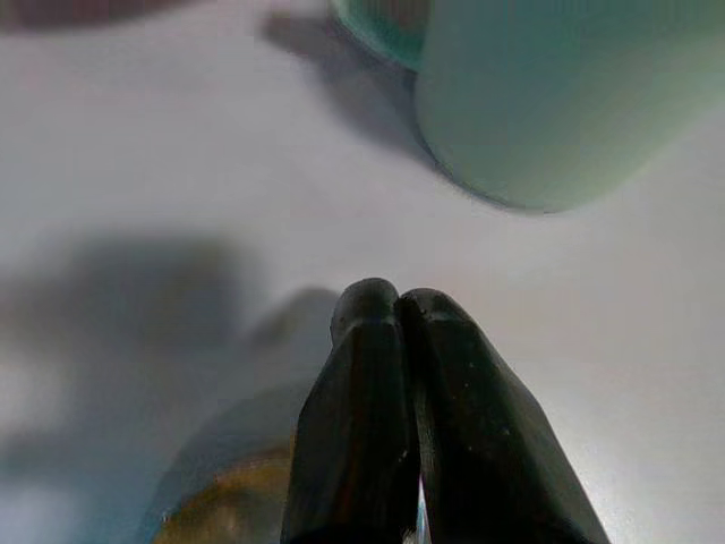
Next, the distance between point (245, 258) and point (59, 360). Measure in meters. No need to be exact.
0.05 m

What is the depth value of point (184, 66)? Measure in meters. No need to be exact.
0.15 m

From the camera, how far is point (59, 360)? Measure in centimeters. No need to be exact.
12 cm

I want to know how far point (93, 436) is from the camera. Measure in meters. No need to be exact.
0.11 m

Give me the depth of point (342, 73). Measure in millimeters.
158 mm

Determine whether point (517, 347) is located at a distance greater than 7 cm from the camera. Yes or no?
yes

